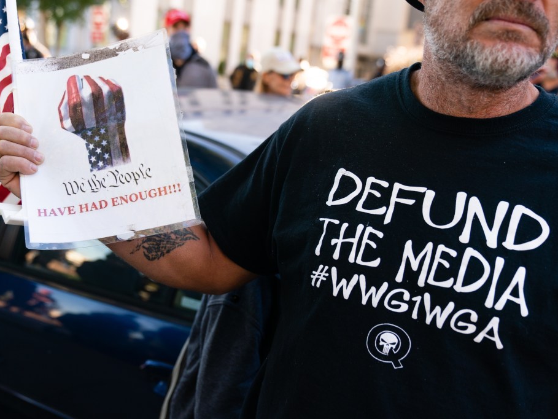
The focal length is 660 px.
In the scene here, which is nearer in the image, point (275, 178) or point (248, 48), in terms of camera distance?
point (275, 178)

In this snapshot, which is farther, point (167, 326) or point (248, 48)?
point (248, 48)

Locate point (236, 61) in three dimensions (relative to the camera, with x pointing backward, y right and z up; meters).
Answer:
(-32.22, -2.08, 7.25)

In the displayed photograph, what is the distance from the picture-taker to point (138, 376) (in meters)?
2.27

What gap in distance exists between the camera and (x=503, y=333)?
4.05ft

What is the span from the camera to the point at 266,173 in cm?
158

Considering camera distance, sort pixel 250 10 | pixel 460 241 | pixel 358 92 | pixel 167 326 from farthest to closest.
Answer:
pixel 250 10
pixel 167 326
pixel 358 92
pixel 460 241

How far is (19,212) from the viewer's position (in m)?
1.47

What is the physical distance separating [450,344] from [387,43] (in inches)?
1699

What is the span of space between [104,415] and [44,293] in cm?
54

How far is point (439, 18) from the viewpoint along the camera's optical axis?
4.45 ft

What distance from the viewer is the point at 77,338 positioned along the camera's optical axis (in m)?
2.42

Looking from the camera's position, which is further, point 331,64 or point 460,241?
point 331,64

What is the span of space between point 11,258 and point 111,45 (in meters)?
1.58

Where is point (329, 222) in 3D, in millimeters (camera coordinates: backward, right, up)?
(-1402, 109, -27)

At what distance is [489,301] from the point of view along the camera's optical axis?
1240 mm

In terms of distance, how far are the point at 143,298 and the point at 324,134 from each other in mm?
1201

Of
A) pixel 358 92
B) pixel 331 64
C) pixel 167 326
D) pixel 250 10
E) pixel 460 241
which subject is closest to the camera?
pixel 460 241

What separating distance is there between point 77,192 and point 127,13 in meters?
30.0

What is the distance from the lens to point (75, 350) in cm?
242

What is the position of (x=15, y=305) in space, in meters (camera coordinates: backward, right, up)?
(-2.59, -1.04, -0.38)

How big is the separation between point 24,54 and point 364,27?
4292 cm

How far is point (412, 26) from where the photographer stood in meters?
41.7
